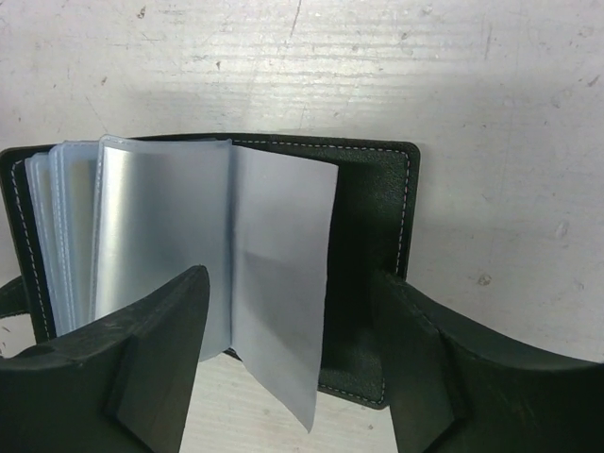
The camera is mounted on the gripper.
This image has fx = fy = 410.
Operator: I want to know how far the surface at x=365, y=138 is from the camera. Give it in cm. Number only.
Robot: 15.7
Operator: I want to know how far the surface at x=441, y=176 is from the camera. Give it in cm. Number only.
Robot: 15.5
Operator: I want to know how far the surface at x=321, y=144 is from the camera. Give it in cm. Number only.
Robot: 16.0
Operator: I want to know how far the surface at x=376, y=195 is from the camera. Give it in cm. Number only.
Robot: 15.8
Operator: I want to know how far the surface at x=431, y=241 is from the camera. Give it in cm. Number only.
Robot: 16.2
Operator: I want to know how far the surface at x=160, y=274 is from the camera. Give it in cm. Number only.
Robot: 14.6
